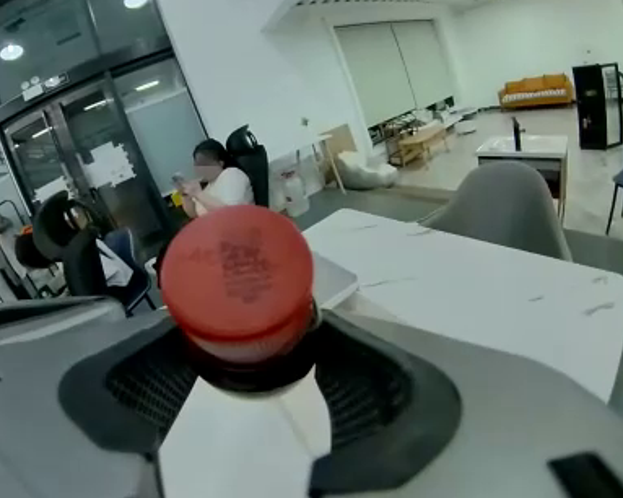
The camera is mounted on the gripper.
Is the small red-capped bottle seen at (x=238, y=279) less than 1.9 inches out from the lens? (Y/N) N
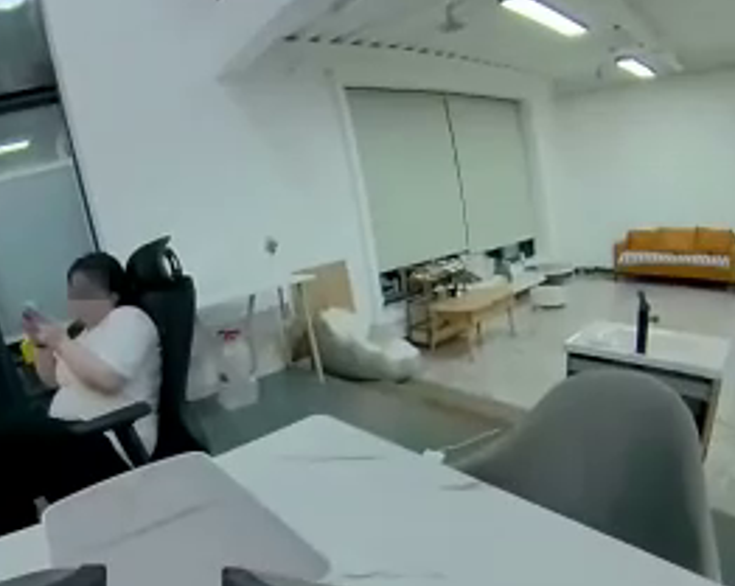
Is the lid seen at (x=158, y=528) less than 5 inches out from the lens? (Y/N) N
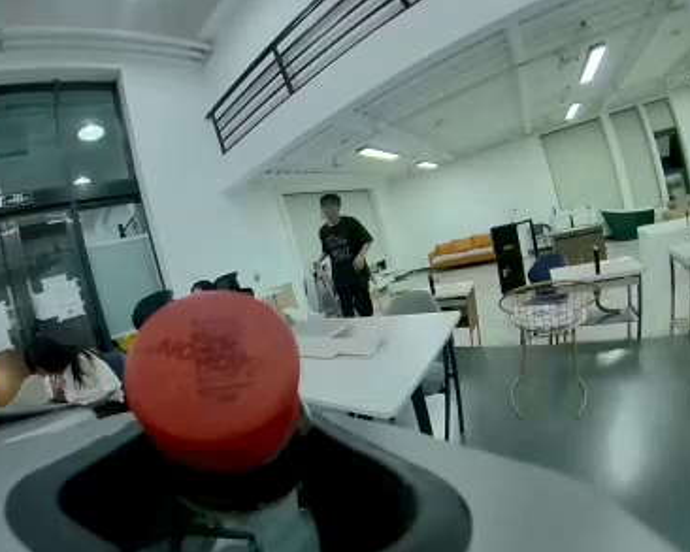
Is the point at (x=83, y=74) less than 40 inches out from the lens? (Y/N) N
